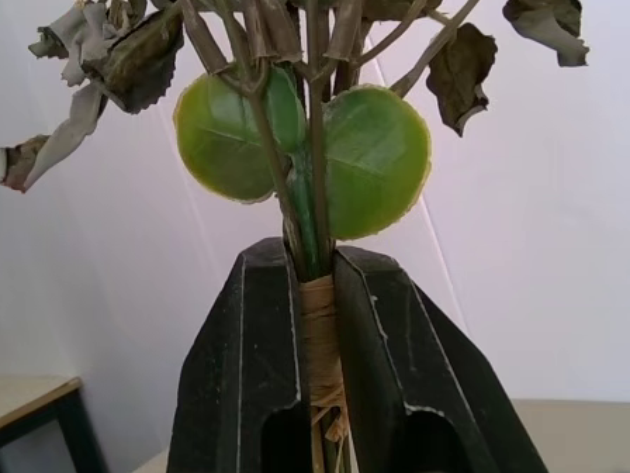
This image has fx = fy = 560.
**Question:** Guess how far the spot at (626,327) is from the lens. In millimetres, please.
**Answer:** 506 mm

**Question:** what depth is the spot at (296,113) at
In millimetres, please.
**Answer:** 94 mm

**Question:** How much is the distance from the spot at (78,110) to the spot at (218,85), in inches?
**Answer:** 1.4 in

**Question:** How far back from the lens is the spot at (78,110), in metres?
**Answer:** 0.109 m

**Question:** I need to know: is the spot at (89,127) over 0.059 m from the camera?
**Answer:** yes

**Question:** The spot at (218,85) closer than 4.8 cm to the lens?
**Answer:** no

